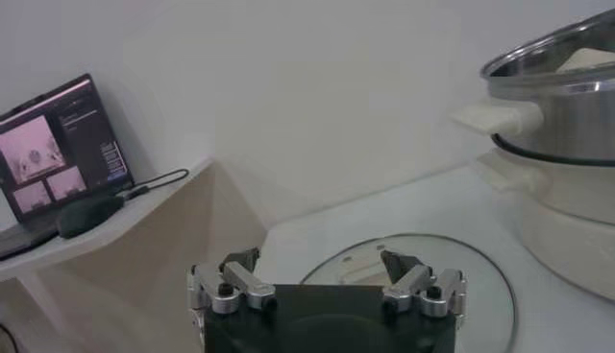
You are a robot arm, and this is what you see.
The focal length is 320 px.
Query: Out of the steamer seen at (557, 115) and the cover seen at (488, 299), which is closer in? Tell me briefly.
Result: the steamer
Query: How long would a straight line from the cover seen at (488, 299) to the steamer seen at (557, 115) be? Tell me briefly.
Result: Roughly 0.198 metres in a straight line.
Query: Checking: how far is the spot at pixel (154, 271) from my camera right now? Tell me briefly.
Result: Roughly 0.818 metres.
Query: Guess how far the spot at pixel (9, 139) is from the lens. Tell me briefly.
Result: Somewhere near 0.731 metres.
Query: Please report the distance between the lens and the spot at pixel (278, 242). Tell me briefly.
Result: I'd estimate 0.643 metres.
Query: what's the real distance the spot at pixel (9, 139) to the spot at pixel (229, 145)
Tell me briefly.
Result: Straight line: 0.526 metres.
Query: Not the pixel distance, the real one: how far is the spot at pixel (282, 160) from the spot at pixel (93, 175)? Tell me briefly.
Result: It's about 0.425 metres.
